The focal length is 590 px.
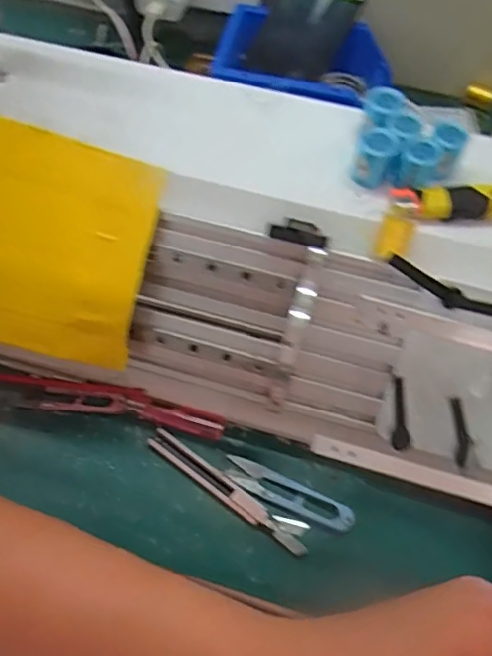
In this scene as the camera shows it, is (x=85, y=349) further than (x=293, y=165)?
No

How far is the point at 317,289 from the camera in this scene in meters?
0.392

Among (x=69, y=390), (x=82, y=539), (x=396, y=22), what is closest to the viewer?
(x=82, y=539)

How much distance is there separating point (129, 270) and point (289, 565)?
237 millimetres

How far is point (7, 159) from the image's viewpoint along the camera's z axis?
15.87 inches

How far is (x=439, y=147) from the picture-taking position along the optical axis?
0.414 m

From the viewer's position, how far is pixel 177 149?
47.4cm

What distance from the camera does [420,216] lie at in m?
0.405

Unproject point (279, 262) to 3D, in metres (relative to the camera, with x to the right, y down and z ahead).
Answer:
(0.022, -0.043, 0.400)

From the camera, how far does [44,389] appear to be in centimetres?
46.6

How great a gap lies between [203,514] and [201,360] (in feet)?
0.368

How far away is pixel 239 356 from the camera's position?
0.418 metres

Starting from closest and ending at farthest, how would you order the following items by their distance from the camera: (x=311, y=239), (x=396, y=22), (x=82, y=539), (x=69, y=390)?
(x=82, y=539) < (x=311, y=239) < (x=69, y=390) < (x=396, y=22)

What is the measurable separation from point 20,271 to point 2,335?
47 millimetres

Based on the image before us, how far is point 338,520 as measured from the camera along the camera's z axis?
421 mm

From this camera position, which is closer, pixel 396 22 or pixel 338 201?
pixel 338 201

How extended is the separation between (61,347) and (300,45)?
0.434 metres

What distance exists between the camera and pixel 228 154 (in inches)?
18.91

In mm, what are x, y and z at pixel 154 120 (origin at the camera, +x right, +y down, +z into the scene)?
(-71, -159, 467)

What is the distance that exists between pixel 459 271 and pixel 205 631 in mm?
280

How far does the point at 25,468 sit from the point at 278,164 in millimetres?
308

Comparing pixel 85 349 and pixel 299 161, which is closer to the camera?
pixel 85 349

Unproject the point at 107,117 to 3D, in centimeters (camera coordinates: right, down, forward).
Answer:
(-10.5, -15.8, 45.8)
